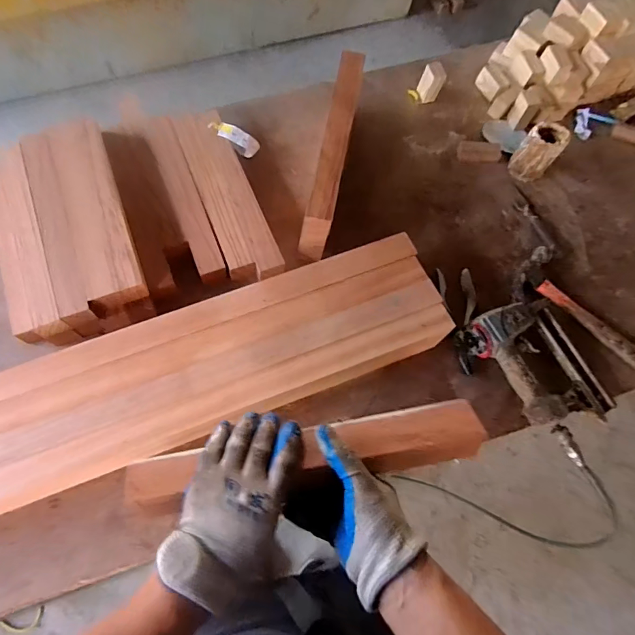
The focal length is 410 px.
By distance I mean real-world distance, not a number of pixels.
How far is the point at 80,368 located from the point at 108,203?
0.948 ft

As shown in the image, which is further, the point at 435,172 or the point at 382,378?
the point at 435,172

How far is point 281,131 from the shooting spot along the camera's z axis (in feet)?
2.86

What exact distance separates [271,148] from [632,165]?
71.7 centimetres

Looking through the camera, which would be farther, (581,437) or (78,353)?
(581,437)

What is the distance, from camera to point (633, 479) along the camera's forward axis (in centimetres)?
133.7

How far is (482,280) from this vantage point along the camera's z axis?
81.0 cm

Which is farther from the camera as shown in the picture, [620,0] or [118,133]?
[620,0]

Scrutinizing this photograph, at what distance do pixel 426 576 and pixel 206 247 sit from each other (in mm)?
576

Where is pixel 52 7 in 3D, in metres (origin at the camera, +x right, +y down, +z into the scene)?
(-0.990, -1.144, 1.462)

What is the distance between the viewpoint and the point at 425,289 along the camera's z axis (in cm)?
68.4

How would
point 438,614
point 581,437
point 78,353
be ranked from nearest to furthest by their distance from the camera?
point 438,614
point 78,353
point 581,437

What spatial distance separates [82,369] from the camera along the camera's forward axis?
1.864 feet

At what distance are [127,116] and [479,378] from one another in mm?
808

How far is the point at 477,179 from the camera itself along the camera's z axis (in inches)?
35.53

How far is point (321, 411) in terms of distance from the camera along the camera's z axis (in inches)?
26.96

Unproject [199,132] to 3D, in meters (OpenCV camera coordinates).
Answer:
(-0.237, -0.357, 0.800)

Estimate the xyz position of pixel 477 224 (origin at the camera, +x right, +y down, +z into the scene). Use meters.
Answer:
(0.298, -0.176, 0.867)

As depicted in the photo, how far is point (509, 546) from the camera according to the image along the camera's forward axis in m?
1.33

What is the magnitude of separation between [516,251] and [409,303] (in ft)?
0.95

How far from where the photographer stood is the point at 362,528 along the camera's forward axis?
380 millimetres

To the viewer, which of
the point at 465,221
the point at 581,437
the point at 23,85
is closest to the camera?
the point at 465,221

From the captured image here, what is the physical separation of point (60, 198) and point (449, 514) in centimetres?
134.1
